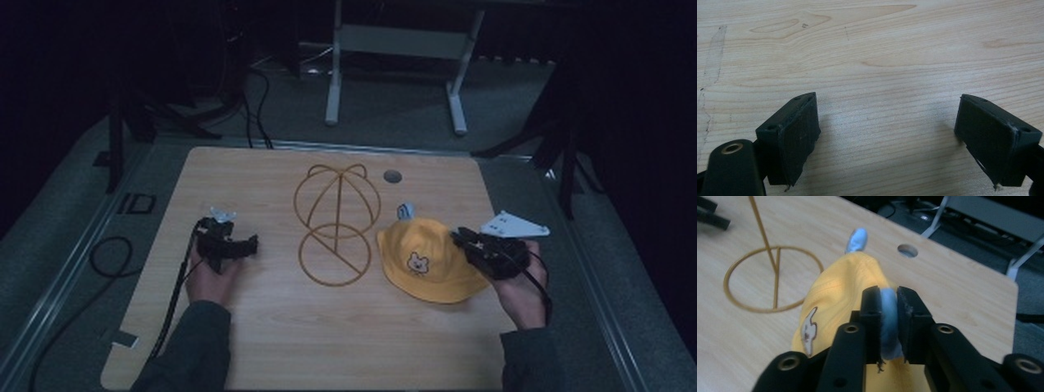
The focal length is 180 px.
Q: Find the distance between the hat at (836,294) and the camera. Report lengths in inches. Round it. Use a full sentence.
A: The hat at (836,294) sits 6 inches from the camera.
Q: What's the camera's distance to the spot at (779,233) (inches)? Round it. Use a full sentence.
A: The depth of the spot at (779,233) is 15 inches.
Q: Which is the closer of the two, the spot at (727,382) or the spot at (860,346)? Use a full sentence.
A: Looking at the spot at (727,382) and the spot at (860,346), the camera sits closer to the spot at (860,346).
